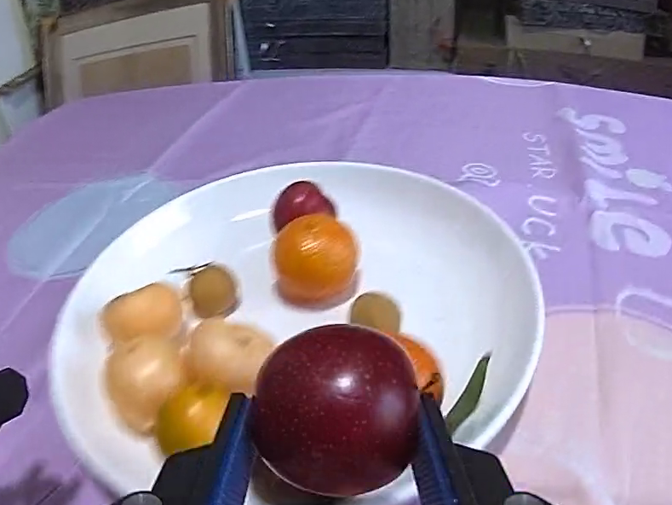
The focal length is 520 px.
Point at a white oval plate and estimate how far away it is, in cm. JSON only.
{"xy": [458, 274], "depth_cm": 29.7}
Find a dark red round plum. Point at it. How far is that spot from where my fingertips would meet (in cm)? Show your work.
Where the fingertips would meet: at (332, 425), depth ≈ 12.9 cm
Dark red round plum: at (336, 404), depth ≈ 10.8 cm
Ahead = object depth - fingertip depth = 10.8 - 12.9 = -2.1 cm
Right of the fingertips ≈ 0.1 cm
Down from the fingertips ≈ -1.1 cm
Distance = √(ahead² + right² + down²) = √((-2.1)² + 0.1² + (-1.1)²) = 2.4 cm
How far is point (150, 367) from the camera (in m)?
0.229
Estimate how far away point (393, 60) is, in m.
1.274
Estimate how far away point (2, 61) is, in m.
1.258
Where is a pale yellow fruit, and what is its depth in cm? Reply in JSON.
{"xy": [141, 374], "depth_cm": 22.7}
